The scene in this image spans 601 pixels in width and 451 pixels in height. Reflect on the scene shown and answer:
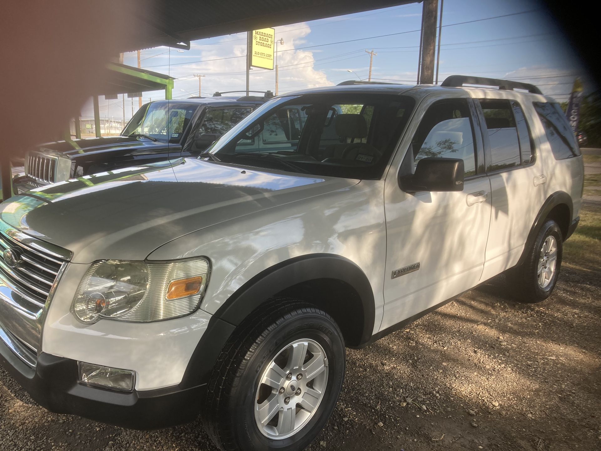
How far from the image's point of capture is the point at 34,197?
256 centimetres

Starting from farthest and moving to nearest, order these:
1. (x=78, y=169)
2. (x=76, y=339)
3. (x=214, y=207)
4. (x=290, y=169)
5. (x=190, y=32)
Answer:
(x=190, y=32), (x=78, y=169), (x=290, y=169), (x=214, y=207), (x=76, y=339)

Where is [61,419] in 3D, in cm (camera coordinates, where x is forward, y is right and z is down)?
(257, -134, 108)

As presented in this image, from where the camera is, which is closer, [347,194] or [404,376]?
[347,194]

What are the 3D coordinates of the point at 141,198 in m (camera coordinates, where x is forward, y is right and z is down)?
(2.36, -0.81, -0.14)

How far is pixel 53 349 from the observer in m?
1.89

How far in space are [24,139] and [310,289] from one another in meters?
1.51

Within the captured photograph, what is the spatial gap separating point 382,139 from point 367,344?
1.26m

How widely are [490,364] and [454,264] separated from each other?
82cm

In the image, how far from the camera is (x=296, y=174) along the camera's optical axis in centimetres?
281

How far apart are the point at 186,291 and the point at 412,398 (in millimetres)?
1752

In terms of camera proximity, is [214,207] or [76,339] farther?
[214,207]

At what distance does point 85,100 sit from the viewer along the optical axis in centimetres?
183

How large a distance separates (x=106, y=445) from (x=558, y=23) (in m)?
4.94

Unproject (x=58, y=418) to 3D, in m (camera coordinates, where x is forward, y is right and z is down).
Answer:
(2.58, -1.35, 1.08)

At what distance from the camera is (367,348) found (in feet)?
11.7

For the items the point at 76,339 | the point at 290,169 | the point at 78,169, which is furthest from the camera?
the point at 78,169

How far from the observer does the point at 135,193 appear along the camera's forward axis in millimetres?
2463

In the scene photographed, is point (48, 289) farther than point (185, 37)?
No

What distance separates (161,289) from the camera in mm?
1868

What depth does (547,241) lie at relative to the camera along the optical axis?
14.5 feet

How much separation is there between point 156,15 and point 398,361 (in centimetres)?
456

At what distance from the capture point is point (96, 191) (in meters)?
2.54
